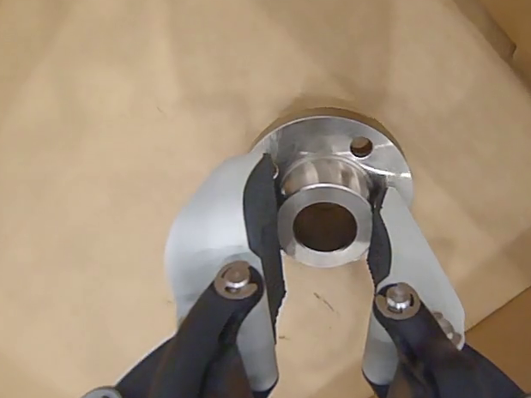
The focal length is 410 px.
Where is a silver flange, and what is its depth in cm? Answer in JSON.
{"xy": [334, 163], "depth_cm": 12.3}
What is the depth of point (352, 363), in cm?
17.0
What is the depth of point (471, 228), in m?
0.142
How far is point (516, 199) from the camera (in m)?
0.137
